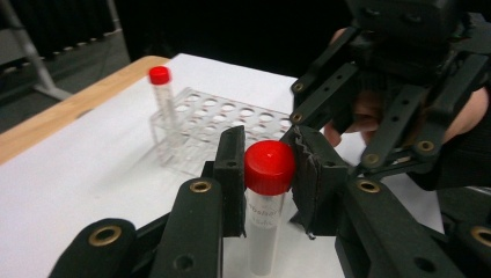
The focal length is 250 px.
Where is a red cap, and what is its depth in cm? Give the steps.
Position in the image: (268, 159)
Edge pixels: (269, 140), (269, 195)
Apparent size = 195 - 140 = 55 px
True size ≈ 2.2 cm
Depth = focal length × true size / apparent size = 250 × 2.2 / 55 = 10.0 cm
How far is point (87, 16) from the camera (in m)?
2.014
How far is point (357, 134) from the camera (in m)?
0.376
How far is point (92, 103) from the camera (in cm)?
45.0
